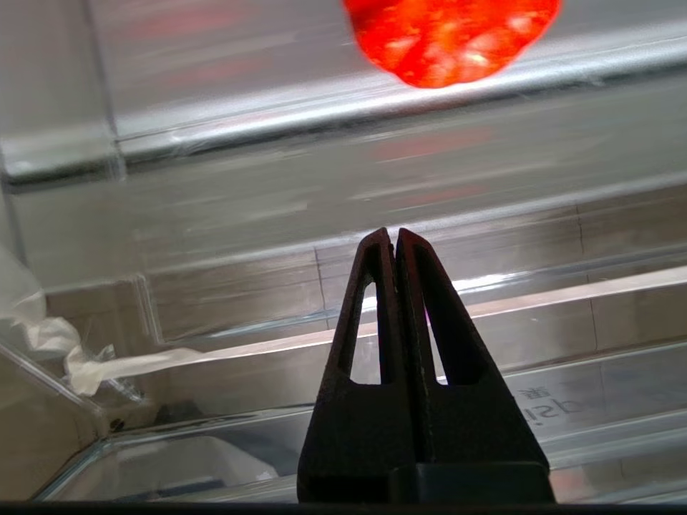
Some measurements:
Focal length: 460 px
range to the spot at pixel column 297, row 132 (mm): 249
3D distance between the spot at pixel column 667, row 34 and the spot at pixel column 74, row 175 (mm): 326
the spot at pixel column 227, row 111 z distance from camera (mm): 244
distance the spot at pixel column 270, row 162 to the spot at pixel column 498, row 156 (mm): 122
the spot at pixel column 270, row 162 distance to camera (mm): 249
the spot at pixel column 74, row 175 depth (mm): 243
